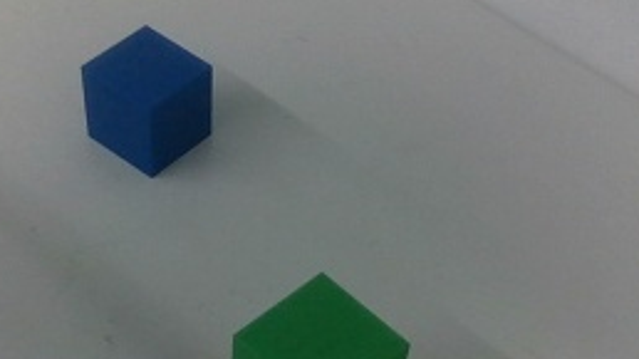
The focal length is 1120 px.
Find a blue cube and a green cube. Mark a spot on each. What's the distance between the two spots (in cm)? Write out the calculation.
Blue cube: pixel (147, 77), depth: about 59.6 cm
Green cube: pixel (318, 355), depth: about 42.8 cm
Offset across the image: about 16.4 cm
Depth offset = 59.6 - 42.8 = 16.8 cm
Straight-line distance = sqrt(offset across the image^2 + depth offset^2) = sqrt(16.4^2 + 16.8^2) = 23.5 cm
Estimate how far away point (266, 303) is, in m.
0.575
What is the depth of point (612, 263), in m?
0.616
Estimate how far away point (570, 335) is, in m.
0.583
